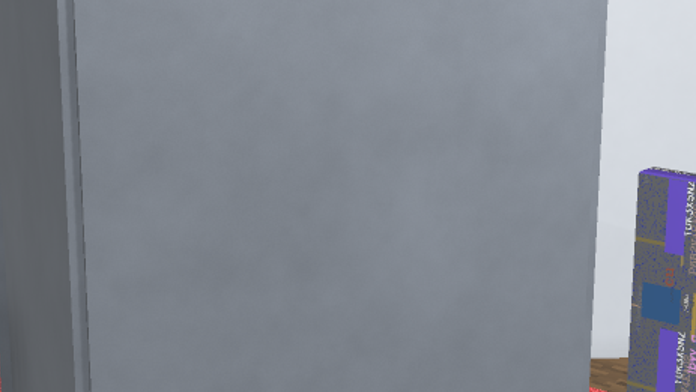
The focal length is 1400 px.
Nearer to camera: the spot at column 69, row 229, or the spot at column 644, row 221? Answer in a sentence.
The spot at column 69, row 229 and the spot at column 644, row 221 differ in depth, and the closer of them is the spot at column 69, row 229.
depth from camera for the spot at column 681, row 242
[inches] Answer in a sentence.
By my estimate, the spot at column 681, row 242 is 100 inches from the camera.
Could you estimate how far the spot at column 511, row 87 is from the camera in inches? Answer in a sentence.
From the viewpoint of this photo, the spot at column 511, row 87 is 28 inches away.
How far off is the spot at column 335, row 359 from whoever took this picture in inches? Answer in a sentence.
The distance from the camera to the spot at column 335, row 359 is 28 inches.
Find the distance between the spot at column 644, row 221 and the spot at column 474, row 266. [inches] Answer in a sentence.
The spot at column 644, row 221 and the spot at column 474, row 266 sit about 76 inches from each other.
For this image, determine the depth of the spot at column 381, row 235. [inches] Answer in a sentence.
From where the picture was taken, the spot at column 381, row 235 is about 28 inches away.
